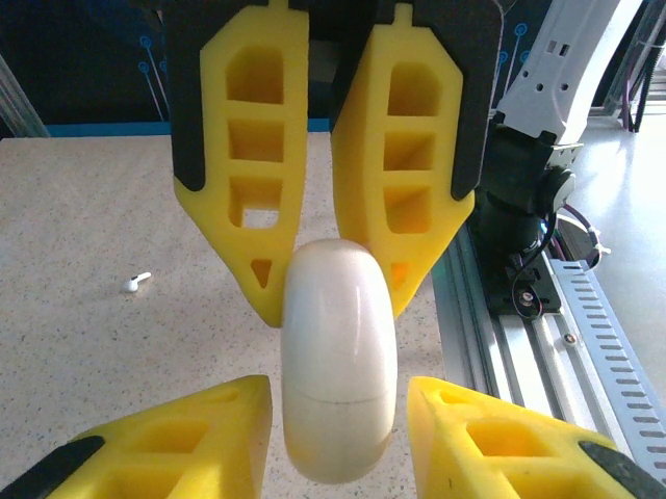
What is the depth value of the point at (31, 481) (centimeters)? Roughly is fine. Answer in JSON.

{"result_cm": 5}

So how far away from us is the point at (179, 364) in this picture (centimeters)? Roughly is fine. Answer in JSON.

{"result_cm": 38}

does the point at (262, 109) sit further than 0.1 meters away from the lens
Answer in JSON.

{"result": false}

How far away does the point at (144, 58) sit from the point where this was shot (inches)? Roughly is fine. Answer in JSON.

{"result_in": 26}

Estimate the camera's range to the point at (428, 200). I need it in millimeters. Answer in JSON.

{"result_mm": 87}

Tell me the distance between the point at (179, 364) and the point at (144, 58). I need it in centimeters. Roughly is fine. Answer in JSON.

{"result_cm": 53}

